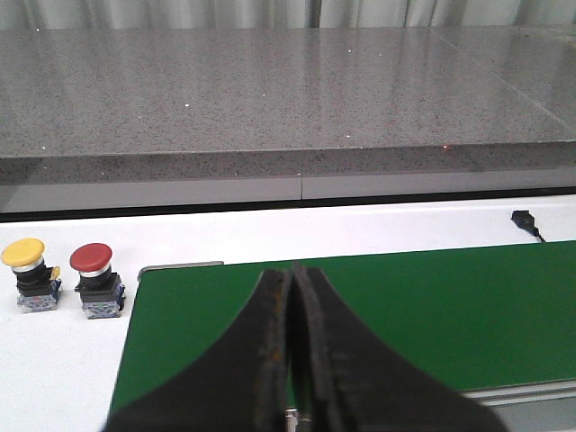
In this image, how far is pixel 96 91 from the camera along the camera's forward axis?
2.387ft

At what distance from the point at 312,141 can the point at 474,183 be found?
246mm

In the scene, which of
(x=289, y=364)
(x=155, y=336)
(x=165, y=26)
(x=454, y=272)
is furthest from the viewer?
(x=165, y=26)

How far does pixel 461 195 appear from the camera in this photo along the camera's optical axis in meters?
0.647

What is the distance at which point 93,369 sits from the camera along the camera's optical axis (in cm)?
41.1

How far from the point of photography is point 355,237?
0.573m

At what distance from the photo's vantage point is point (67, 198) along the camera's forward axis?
0.591 m

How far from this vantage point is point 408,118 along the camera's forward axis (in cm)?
65.1

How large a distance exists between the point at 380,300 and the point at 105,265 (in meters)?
0.262

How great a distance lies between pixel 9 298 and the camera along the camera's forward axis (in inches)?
18.97

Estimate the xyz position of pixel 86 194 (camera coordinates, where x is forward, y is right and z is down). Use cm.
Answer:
(59.0, -26.8, -0.2)

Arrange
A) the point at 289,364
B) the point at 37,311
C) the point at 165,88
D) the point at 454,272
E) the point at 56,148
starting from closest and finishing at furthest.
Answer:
the point at 289,364
the point at 454,272
the point at 37,311
the point at 56,148
the point at 165,88

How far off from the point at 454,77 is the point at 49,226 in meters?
0.698

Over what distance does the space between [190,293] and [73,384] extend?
132 millimetres

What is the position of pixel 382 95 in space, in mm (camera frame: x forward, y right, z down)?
(726, 155, -164)

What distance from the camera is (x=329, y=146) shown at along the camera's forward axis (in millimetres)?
576

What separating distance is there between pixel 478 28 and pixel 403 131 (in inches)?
27.06

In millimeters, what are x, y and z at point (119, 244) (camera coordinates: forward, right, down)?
(557, -213, 61)

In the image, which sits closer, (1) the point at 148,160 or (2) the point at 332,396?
(2) the point at 332,396

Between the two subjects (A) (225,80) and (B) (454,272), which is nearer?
(B) (454,272)

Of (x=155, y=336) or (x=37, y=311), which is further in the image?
(x=37, y=311)

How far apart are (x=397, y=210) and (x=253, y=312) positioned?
55.7 centimetres

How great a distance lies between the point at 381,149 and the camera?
0.578 meters
